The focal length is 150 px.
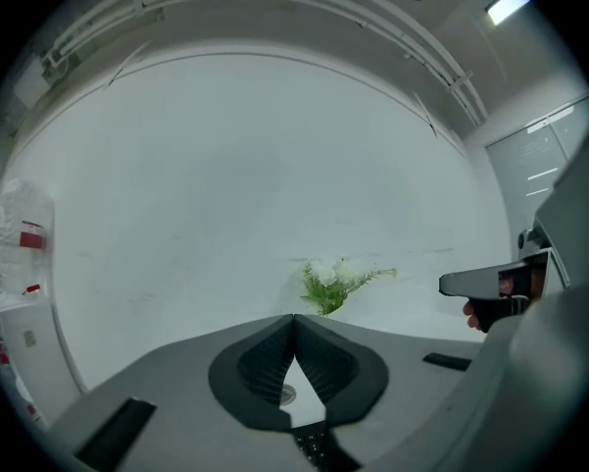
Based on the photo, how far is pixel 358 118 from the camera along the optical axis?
24.09 inches

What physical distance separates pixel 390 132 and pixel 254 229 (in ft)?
2.994

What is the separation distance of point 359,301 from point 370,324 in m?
0.112

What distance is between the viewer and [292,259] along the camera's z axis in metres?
0.439

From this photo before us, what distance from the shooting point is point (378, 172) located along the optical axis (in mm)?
578

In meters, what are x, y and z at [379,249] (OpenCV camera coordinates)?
(0.326, 0.052, 0.517)

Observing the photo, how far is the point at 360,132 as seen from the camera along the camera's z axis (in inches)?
23.37

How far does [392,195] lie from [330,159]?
1.062 ft

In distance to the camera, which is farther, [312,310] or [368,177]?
[368,177]

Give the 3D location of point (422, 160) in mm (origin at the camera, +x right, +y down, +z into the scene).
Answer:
(818, -489, 706)

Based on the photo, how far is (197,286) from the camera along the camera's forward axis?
1.206 ft

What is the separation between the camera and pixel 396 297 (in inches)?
19.86

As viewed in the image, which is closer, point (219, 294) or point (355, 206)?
point (219, 294)

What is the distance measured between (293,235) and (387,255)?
38.5 centimetres

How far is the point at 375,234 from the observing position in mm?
523

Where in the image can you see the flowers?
(331,281)

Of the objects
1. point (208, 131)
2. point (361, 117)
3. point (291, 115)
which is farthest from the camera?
point (361, 117)

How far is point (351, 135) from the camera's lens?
575 millimetres
